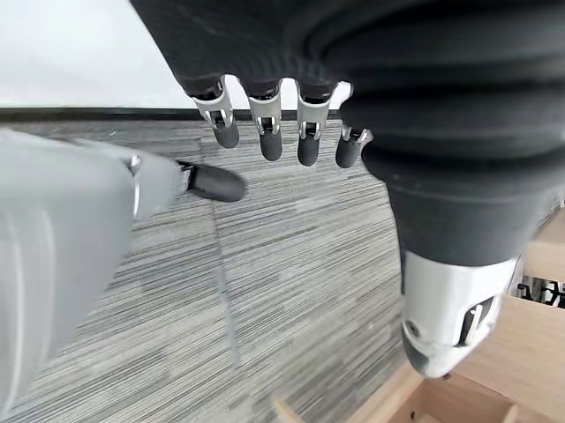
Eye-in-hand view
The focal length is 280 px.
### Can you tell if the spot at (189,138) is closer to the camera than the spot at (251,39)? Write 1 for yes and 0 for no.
0

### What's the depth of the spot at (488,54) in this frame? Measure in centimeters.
4.2

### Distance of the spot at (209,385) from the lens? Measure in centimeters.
70.0

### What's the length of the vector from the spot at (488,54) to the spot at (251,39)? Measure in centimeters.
4.7

